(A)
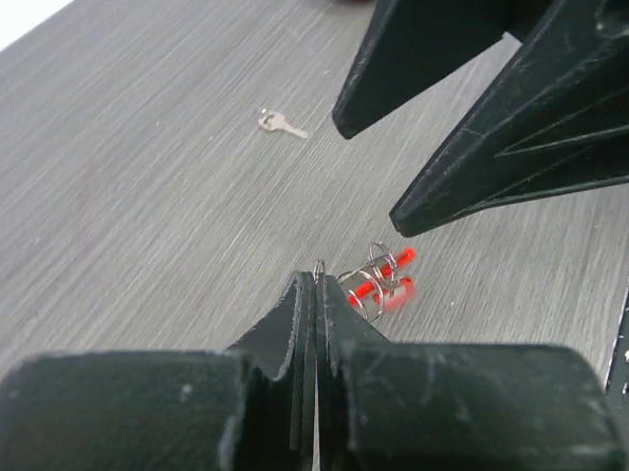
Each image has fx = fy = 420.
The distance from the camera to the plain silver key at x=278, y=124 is 40 cm.
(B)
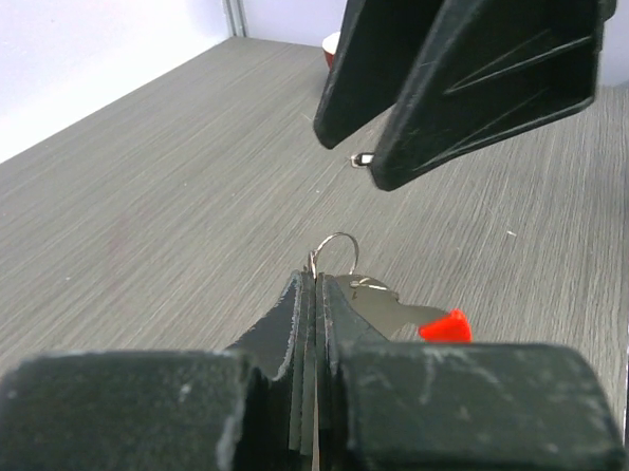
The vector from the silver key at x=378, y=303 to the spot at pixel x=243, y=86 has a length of 57 cm.
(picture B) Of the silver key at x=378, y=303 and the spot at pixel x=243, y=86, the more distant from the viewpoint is the spot at pixel x=243, y=86.
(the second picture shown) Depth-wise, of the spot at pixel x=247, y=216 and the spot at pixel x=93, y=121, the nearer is the spot at pixel x=247, y=216.
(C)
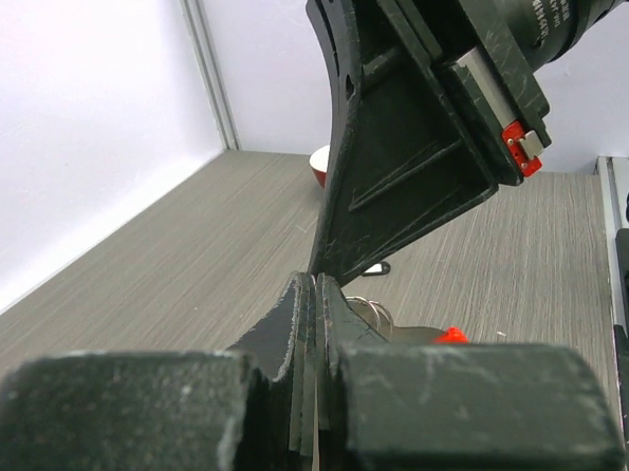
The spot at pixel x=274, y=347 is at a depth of 8 cm.
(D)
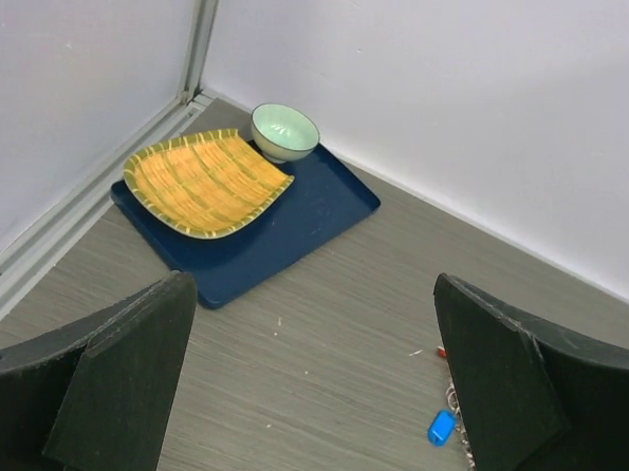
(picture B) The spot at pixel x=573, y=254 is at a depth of 35 cm.
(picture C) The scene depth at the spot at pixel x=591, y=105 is 60 cm.
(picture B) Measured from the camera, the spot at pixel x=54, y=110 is 61 cm away.
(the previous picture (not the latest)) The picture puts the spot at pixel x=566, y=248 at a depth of 49 cm.
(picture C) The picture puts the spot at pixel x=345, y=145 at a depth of 15 cm.
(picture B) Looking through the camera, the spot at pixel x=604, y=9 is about 13 cm away.
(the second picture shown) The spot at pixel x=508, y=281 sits 33 cm from the camera.
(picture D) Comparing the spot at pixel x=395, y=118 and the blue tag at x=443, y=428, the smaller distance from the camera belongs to the blue tag at x=443, y=428.
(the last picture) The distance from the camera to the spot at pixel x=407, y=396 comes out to 49 cm.
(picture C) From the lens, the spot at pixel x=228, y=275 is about 55 cm away.
